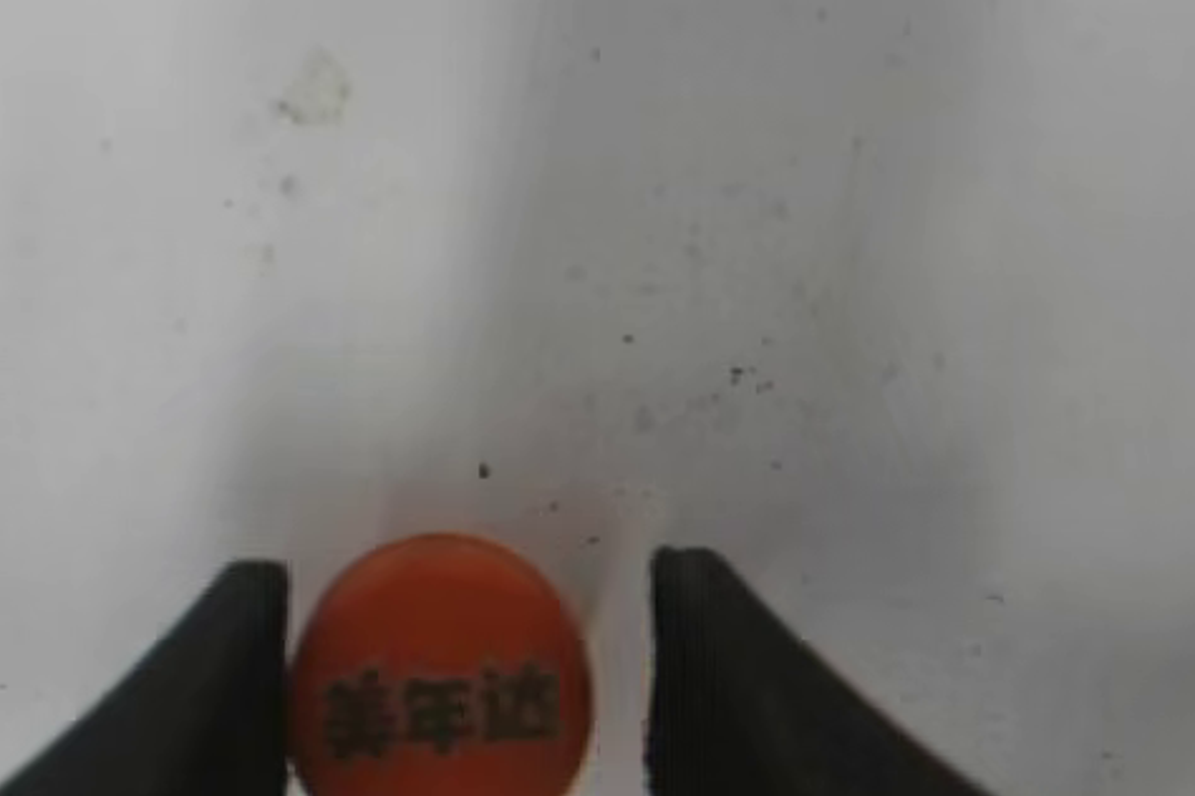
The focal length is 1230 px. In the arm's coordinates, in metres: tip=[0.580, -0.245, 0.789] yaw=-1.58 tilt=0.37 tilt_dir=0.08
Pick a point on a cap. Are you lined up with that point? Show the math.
Cap: pixel (442, 699)
Where the gripper would land: (472, 651)
Offset right in the picture ≈ -0.003 m
Offset up in the picture ≈ -0.001 m
Picture right, in the arm's axes = (cos(yaw), sin(yaw)) = (cos(-1.58), sin(-1.58)) = (-0.009, -1.000)
Picture up, in the arm's axes = (-sin(yaw), cos(yaw)) = (1.000, -0.009)
Move = offset right × picture right + offset up × picture up = -0.003 × (-0.009, -1.000) + (-0.001) × (1.000, -0.009) = (-0.001, 0.003) m
New position = tip + move = (0.580, -0.245) + (-0.001, 0.003) = (0.579, -0.242) m
Length of the move = √((-0.001)² + 0.003²) = 0.003 m
Lined up (within 0.02 m)? 0.003 < 0.02, so yes
